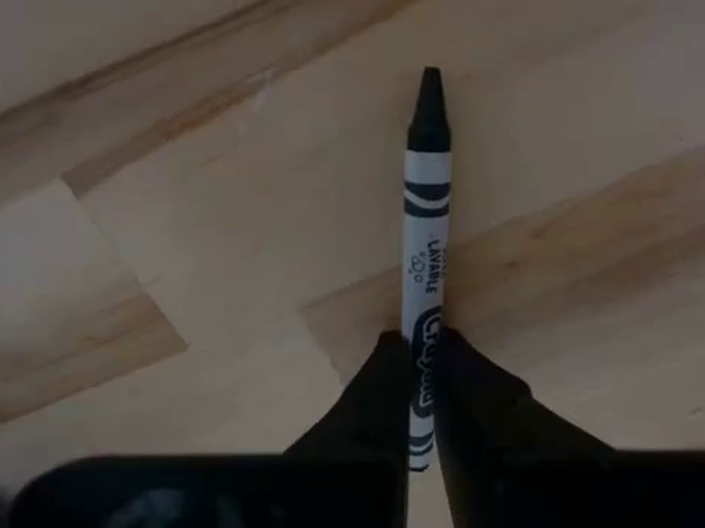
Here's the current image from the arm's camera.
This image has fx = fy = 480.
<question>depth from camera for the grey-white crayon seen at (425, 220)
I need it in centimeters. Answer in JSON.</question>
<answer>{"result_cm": 8.6}</answer>
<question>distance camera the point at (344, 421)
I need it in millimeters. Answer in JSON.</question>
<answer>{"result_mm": 63}</answer>
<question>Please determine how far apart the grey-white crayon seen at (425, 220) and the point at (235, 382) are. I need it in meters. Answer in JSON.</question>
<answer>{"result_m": 0.064}</answer>
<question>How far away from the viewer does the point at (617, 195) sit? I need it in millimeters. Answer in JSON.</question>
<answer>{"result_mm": 90}</answer>
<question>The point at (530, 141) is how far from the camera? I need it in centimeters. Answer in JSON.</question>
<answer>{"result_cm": 8.7}</answer>
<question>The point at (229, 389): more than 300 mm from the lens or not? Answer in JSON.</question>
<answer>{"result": false}</answer>
